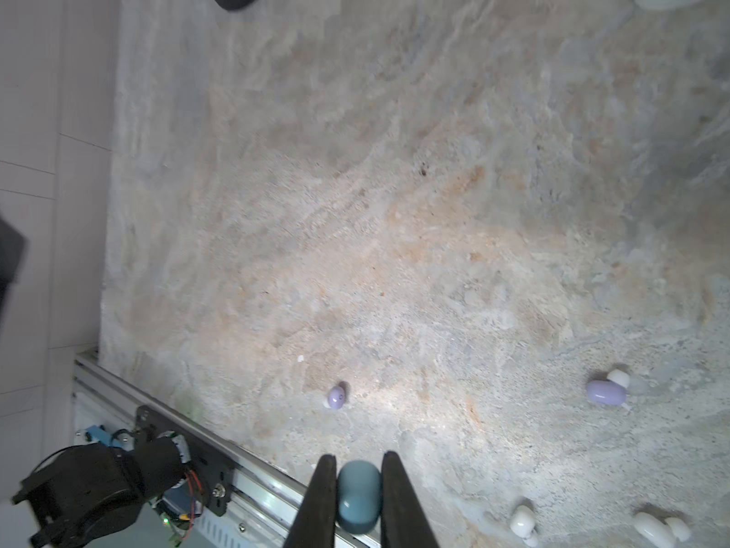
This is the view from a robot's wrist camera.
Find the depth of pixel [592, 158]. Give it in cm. 23.3
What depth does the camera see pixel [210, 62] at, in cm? 40.2
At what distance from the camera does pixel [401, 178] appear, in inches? 11.5
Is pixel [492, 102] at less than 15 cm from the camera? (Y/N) N.
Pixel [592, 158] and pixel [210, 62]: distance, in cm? 43.5
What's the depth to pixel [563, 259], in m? 0.237
